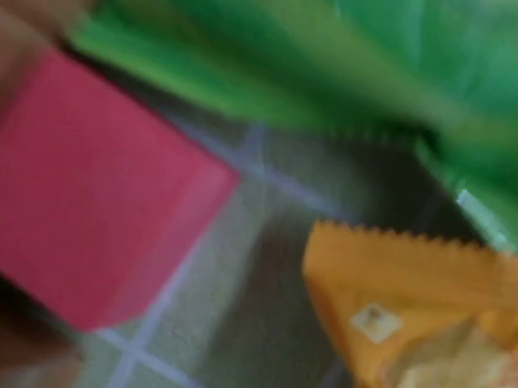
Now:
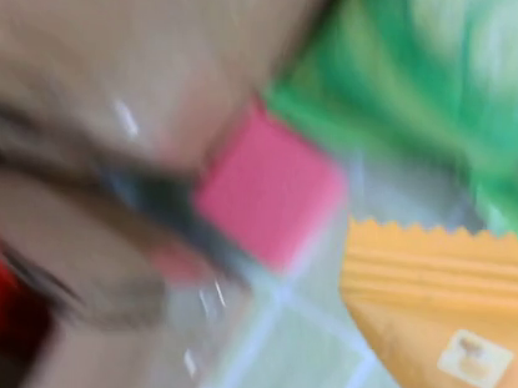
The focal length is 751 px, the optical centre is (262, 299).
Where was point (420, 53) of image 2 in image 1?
out of view
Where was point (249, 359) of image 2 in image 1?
out of view
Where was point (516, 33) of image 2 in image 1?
out of view
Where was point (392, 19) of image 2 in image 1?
out of view
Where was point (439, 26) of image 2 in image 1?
out of view
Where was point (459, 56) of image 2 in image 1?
out of view
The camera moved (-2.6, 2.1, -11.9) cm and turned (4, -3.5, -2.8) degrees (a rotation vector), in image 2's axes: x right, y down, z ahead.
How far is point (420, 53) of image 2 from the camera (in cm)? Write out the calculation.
In image 1: out of view, so can't triangulate
Depth ≈ 25.7 cm
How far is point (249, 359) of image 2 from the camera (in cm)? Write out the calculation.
In image 1: out of view, so can't triangulate
Depth ≈ 31.0 cm
